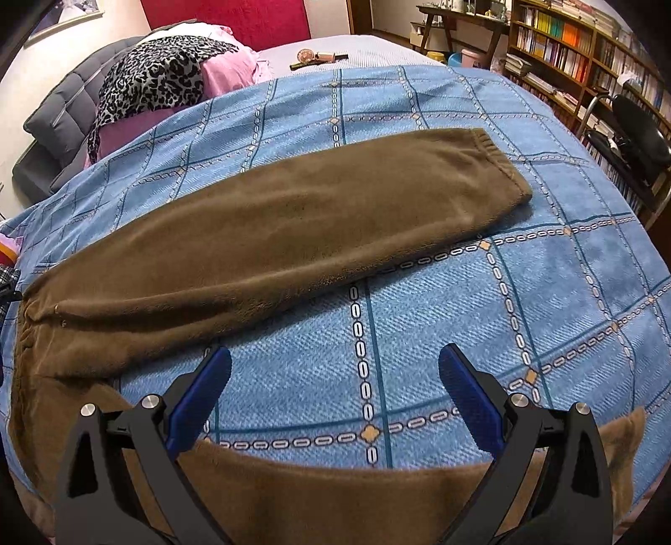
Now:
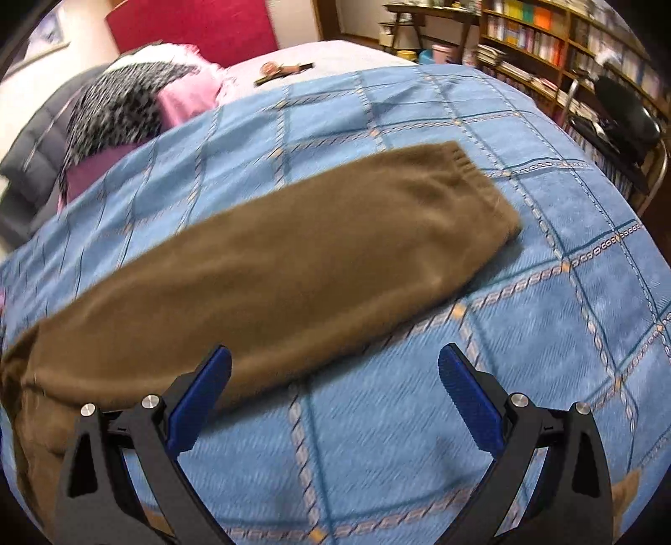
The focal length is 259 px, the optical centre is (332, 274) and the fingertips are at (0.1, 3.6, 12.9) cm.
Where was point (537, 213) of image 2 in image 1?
[545, 189]
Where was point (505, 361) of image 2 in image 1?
[522, 285]
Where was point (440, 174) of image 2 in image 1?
[469, 150]
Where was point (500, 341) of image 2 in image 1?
[517, 271]
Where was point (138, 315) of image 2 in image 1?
[197, 234]
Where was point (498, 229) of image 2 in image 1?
[513, 192]
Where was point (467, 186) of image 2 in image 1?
[490, 161]
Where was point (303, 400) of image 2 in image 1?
[364, 298]
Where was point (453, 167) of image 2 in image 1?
[480, 147]
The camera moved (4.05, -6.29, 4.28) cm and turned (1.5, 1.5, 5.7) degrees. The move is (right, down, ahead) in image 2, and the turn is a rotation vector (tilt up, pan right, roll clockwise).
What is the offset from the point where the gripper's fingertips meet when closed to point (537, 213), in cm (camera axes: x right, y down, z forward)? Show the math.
Match in image 1: (545, 189)
Lens distortion: too large to triangulate
Depth by eye ≈ 19.6 cm
Right of the camera ≈ 20.9 cm
Down from the camera ≈ -6.2 cm
Offset = (right, down, depth) − fingertips = (20.9, -6.2, 19.6) − (0.1, 3.6, 12.9) = (20.8, -9.8, 6.7) cm
Between the fingers? no
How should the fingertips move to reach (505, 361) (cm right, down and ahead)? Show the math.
Match in image 1: (522, 285)
Lens distortion: too large to triangulate
Depth by eye ≈ 14.5 cm
Right of the camera ≈ 12.2 cm
Down from the camera ≈ 6.1 cm
Offset = (right, down, depth) − fingertips = (12.2, 6.1, 14.5) − (0.1, 3.6, 12.9) = (12.1, 2.5, 1.6) cm
Between the fingers? no
